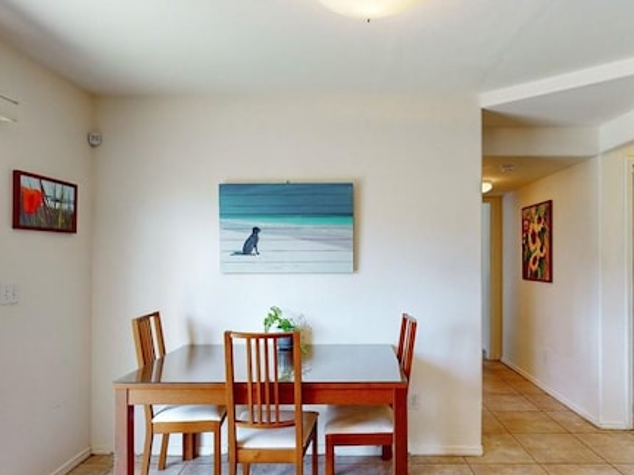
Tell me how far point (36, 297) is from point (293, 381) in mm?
1575

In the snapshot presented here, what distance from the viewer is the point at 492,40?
219 centimetres

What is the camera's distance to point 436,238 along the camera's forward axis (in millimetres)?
2896

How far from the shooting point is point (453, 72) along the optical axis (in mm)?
2581

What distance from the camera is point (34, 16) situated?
213cm

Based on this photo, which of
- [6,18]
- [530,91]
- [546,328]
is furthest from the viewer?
[546,328]

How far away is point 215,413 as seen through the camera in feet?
7.73

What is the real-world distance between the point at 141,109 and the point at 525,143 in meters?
2.91

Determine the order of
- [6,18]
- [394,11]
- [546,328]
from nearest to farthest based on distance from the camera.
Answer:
[394,11], [6,18], [546,328]

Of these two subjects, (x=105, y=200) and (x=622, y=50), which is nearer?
(x=622, y=50)

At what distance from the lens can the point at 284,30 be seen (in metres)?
2.17

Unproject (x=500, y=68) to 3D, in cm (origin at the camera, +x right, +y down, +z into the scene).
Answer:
(108, -98, 250)

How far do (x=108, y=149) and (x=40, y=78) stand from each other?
22.9 inches

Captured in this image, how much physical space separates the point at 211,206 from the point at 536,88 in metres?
2.25

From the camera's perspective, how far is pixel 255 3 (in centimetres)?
195

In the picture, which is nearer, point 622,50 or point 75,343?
point 622,50

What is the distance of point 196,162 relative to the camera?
10.1 feet

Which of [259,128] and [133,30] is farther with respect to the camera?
[259,128]

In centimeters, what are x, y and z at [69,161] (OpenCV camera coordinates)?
(-155, -48, 288)

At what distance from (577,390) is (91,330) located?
3.87 meters

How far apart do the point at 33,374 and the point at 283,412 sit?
4.72 feet

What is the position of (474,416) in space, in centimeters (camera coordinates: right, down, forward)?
(107, 121, 281)

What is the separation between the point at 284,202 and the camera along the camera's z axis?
2.96 m
